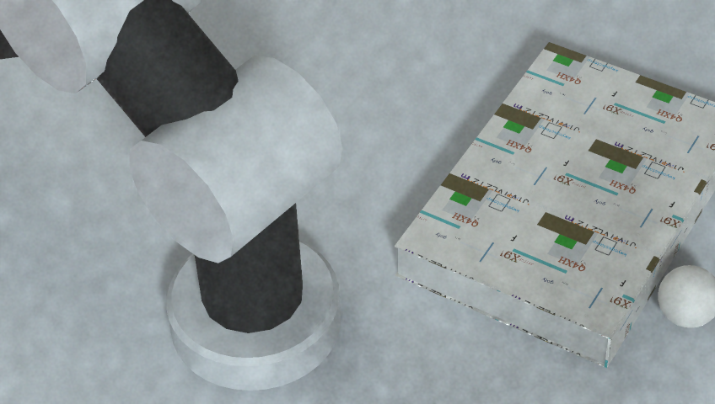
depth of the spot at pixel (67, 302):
45.8 inches.
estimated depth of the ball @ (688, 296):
43.4 inches.
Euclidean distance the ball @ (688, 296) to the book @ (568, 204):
4.5 inches.
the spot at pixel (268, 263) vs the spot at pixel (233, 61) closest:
The spot at pixel (268, 263).
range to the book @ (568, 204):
46.0 inches.
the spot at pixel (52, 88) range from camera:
51.7 inches.
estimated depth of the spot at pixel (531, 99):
48.9 inches.
